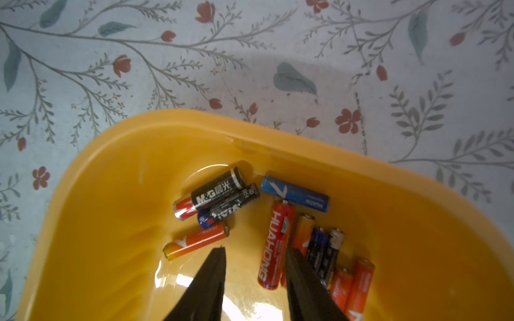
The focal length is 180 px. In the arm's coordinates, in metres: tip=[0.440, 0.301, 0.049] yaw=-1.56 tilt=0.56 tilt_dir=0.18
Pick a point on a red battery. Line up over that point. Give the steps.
Red battery: at (276, 244)
Where the gripper would land: (260, 240)
Offset right in the image ≈ 0.011 m
Offset up in the image ≈ 0.003 m
Image right, in the arm's axes = (cos(yaw), sin(yaw)) = (cos(-1.56), sin(-1.56)) = (0.011, -1.000)
Image up, in the arm's axes = (-sin(yaw), cos(yaw)) = (1.000, 0.011)
Move = offset right × image right + offset up × image up = 0.011 × (0.011, -1.000) + 0.003 × (1.000, 0.011) = (0.003, -0.011) m
Goal = tip + move = (0.440, 0.301) + (0.003, -0.011) = (0.443, 0.290) m
Distance to move = √(0.003² + (-0.011)²) = 0.011 m
Already lined up (within 0.02 m)? 0.011 < 0.02, so yes
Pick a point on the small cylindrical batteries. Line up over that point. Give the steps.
Small cylindrical batteries: at (219, 191)
Where the gripper would land: (260, 240)
Offset right in the image ≈ -0.025 m
Offset up in the image ≈ 0.031 m
Image right, in the arm's axes = (cos(yaw), sin(yaw)) = (cos(-1.56), sin(-1.56)) = (0.011, -1.000)
Image up, in the arm's axes = (-sin(yaw), cos(yaw)) = (1.000, 0.011)
Move = offset right × image right + offset up × image up = -0.025 × (0.011, -1.000) + 0.031 × (1.000, 0.011) = (0.031, 0.025) m
Goal = tip + move = (0.440, 0.301) + (0.031, 0.025) = (0.471, 0.326) m
Distance to move = √(0.031² + 0.025²) = 0.040 m
Already lined up (within 0.02 m)? 0.040 ≥ 0.02, so no
